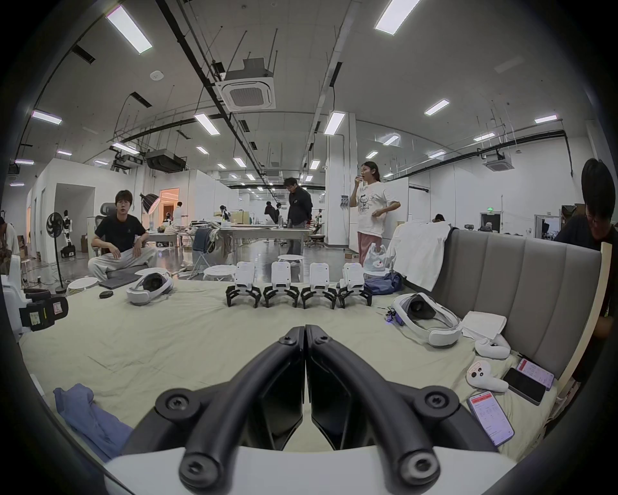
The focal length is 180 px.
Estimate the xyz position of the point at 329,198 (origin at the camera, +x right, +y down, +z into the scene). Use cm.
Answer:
(68.2, -168.6, 606.9)

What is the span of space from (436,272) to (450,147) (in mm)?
9129

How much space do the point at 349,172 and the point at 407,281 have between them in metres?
5.857

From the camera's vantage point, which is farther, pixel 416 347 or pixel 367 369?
pixel 416 347

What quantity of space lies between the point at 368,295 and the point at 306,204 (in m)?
2.615

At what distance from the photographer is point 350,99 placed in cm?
468.5

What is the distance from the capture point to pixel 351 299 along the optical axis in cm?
85.6

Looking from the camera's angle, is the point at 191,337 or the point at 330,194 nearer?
the point at 191,337

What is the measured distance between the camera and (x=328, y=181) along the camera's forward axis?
19.714 ft

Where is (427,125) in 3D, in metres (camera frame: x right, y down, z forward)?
(4.666, -4.836, 5.175)

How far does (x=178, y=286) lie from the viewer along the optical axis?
0.872 m

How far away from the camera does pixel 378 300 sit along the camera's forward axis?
32.48 inches

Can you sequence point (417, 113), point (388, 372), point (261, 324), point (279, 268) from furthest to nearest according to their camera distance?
1. point (417, 113)
2. point (279, 268)
3. point (261, 324)
4. point (388, 372)

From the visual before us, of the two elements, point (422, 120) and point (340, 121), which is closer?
point (340, 121)

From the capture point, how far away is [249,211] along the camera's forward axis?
7.768 meters

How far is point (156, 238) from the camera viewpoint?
6.694 ft

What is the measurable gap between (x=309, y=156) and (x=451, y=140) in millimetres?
6563

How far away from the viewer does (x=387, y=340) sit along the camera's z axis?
499 mm

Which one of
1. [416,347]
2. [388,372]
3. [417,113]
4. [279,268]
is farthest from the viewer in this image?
[417,113]

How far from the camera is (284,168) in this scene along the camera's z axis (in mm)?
8305

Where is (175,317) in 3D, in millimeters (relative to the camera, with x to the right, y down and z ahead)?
(-520, 271, 554)

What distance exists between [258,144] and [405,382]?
8656 millimetres

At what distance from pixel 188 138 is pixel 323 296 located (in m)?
8.371
